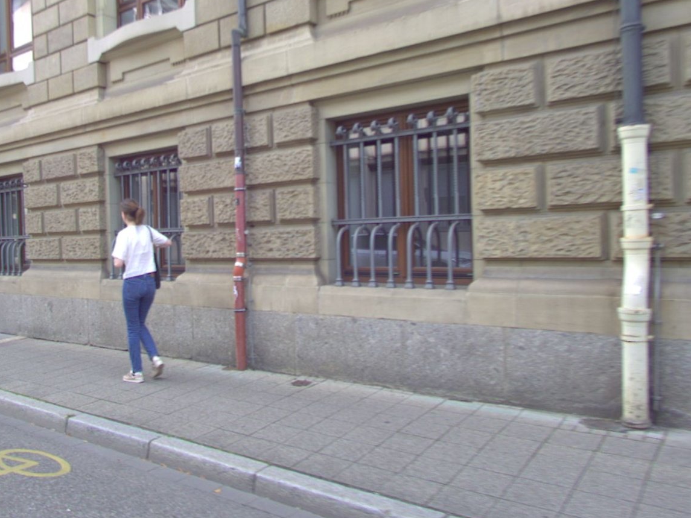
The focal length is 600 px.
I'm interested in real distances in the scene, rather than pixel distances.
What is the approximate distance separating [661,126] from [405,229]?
2.16 m

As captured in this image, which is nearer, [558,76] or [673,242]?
[673,242]

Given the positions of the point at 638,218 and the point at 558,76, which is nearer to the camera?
the point at 638,218

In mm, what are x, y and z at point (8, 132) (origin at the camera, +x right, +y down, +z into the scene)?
(-5245, -1917, 8686)

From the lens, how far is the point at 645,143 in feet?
14.6

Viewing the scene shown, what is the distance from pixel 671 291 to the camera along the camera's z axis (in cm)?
447

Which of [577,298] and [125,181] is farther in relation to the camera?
[125,181]

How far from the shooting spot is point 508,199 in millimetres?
4996

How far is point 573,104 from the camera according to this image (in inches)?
189

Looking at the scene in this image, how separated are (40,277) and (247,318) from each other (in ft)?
13.4

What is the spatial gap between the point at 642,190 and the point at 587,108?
705 millimetres

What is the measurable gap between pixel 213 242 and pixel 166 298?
0.96 metres

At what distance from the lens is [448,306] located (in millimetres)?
5247

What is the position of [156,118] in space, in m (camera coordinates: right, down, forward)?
(-2.35, -1.69, 7.16)

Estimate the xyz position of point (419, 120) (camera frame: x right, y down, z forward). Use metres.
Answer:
(0.65, -1.21, 5.59)

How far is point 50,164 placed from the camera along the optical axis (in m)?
8.28

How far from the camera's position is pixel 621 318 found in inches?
182

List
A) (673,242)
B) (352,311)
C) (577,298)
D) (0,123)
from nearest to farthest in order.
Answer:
(673,242), (577,298), (352,311), (0,123)

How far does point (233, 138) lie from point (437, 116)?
223 cm

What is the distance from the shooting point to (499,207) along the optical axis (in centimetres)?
516

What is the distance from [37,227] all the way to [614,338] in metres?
7.64

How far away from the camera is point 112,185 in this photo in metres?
7.79

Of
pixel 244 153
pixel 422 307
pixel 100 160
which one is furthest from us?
pixel 100 160
